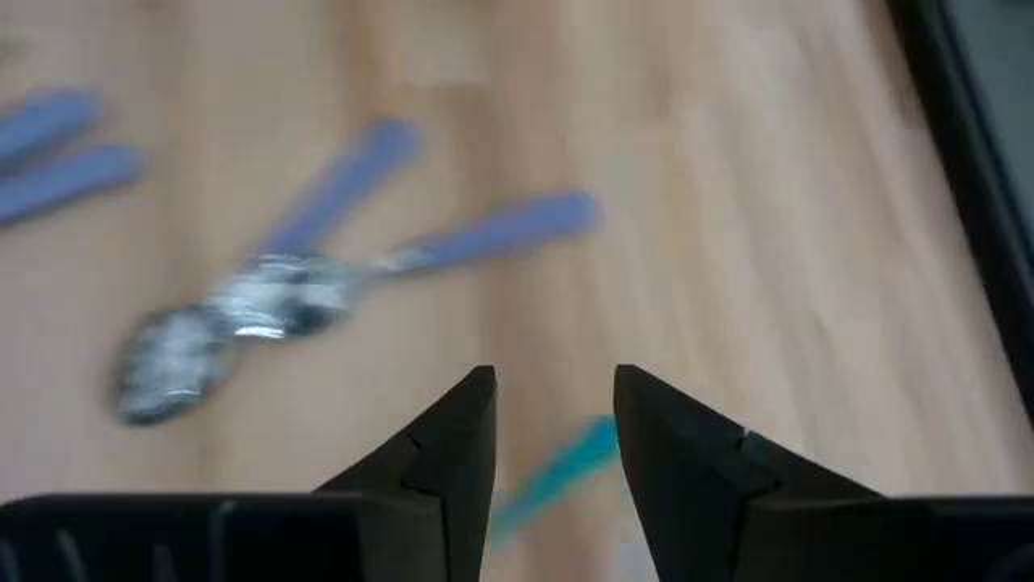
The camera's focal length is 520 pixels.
Can you tell how far the lavender handle located at (361,168) is from the camera? 9.2 inches.
Please, the length of the lavender handle located at (361,168)? 3.3 inches.
open gripper how much for the lavender handle located at (361,168)? 0.8 inches.
